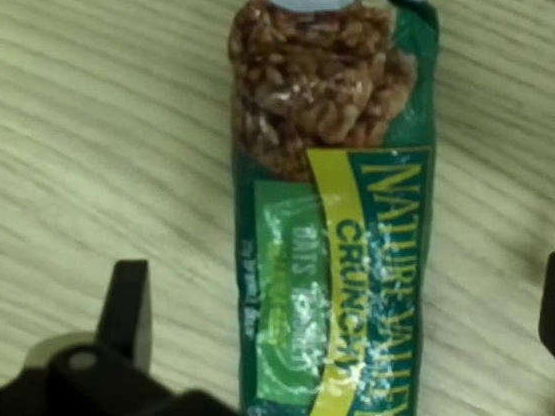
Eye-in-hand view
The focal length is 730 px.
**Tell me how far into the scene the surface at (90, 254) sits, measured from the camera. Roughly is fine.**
18 centimeters.

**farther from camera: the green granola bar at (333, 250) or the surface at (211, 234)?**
The surface at (211, 234).

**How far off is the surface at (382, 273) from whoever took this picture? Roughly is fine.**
15 centimeters.

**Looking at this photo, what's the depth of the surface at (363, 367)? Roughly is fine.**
16 centimeters.

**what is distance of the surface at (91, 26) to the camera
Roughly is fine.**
17 centimeters.

